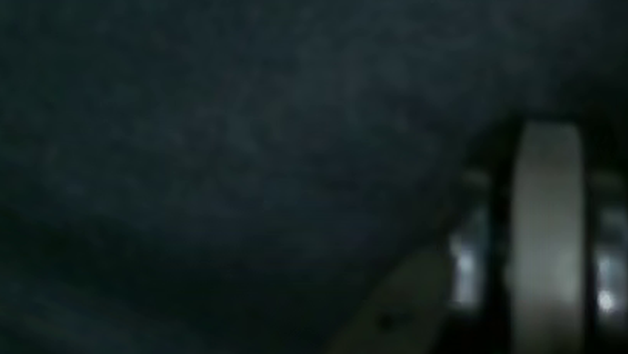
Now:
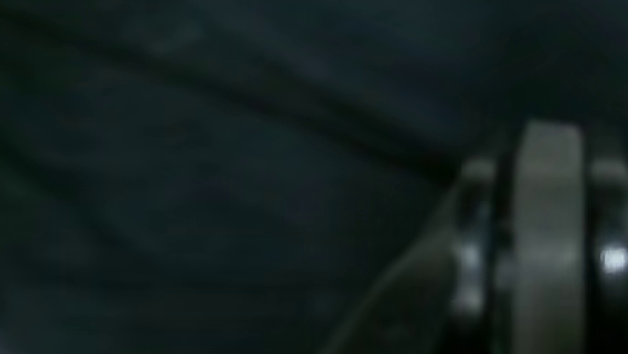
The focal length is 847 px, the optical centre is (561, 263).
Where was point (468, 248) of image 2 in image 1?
on the gripper
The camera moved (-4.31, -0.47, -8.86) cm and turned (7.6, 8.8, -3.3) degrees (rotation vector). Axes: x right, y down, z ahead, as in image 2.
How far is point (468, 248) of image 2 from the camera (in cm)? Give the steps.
Match in image 1: it moves with the camera, so can't triangulate
Estimated depth ≈ 9.6 cm
